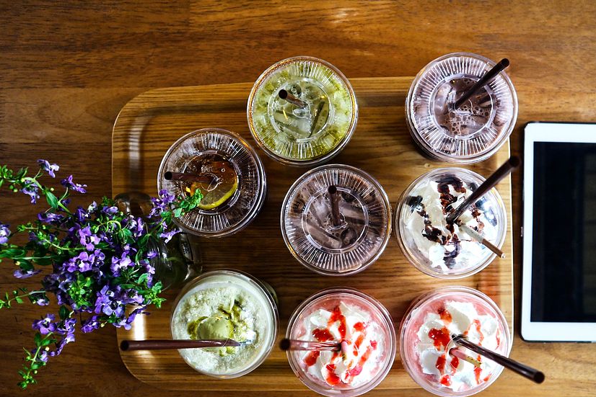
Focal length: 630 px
Along the viewing direction, how far away is the cream swirl seen at x=440, y=223 (meters)? -> 0.589 metres
How far is pixel x=254, y=57 from the clear glass cup seen at x=439, y=344 (meters)? -> 0.367 metres
What depth would a depth sensor at the camera report for pixel x=163, y=109 (meters)? -> 0.651 metres
Please report the distance between the lens and the black straw seen at x=501, y=360. Report lengths in meters. -> 0.509 metres
